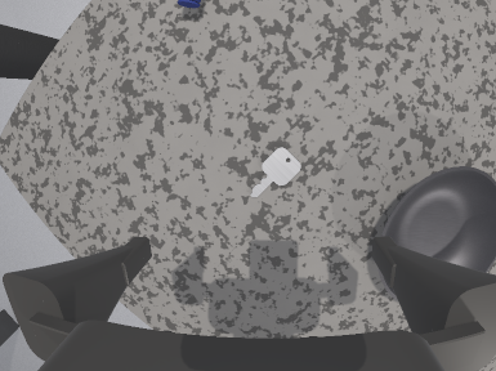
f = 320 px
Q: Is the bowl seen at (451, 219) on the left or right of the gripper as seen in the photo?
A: Right, no doubt.
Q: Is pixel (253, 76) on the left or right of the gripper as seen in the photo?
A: Left, no doubt.
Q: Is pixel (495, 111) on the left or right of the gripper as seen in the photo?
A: Right, no doubt.
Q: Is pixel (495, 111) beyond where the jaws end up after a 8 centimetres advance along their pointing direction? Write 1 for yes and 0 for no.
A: 1
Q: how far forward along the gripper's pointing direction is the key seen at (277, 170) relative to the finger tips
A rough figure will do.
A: About 13 centimetres along the axis.
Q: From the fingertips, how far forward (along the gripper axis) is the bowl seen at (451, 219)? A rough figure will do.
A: Something like 13 centimetres.
